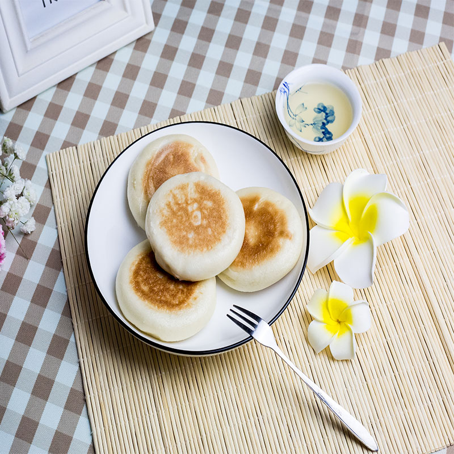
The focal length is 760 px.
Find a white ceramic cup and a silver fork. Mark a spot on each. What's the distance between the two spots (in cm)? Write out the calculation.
White ceramic cup: pixel (318, 77), depth ≈ 64.1 cm
Silver fork: pixel (270, 341), depth ≈ 55.3 cm
Difference across the image ≈ 21.6 cm
Depth difference = 64.1 - 55.3 = 8.8 cm
Distance = √(difference across the image² + depth difference²) = √(21.6² + 8.8²) = 23.3 cm
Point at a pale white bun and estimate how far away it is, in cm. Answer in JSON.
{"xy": [195, 226], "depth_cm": 55.0}
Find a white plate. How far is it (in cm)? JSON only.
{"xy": [126, 232], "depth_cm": 59.0}
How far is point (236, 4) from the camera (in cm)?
72.8
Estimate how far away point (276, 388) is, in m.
0.580
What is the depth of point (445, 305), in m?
0.600
